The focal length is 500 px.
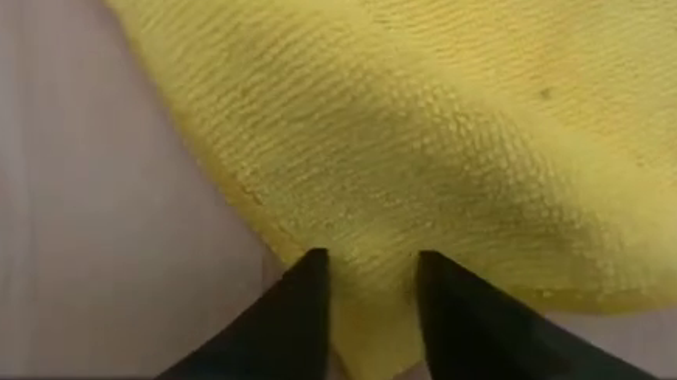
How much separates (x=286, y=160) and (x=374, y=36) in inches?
1.22

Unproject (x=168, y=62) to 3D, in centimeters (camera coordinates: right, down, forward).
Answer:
(-3.5, -2.6, 10.3)

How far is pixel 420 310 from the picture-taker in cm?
10.5

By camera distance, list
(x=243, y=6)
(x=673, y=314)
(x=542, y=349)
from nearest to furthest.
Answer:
(x=542, y=349)
(x=243, y=6)
(x=673, y=314)

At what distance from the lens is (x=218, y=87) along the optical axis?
0.10 m

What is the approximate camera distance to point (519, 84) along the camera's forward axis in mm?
113

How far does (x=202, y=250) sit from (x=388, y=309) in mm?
41

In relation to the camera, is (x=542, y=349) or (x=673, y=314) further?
(x=673, y=314)

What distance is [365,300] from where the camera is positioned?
0.338ft

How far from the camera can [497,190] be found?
103 mm

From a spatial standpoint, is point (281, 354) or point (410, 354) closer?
point (281, 354)

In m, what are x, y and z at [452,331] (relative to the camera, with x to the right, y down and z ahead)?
(0.019, 0.023, 0.082)

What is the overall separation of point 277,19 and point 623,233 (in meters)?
0.08

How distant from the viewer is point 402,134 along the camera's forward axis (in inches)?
3.96

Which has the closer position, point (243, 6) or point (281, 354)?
point (281, 354)

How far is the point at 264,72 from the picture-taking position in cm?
10.0

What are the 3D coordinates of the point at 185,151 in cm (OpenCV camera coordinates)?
(-3.3, -0.8, 10.9)

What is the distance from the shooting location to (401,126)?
0.329 ft

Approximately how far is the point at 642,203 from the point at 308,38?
0.08 meters

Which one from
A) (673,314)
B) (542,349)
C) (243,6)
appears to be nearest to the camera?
(542,349)

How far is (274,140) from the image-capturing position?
10.3 cm

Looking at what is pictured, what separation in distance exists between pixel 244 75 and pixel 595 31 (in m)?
0.08

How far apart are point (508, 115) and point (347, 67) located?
3.5 centimetres
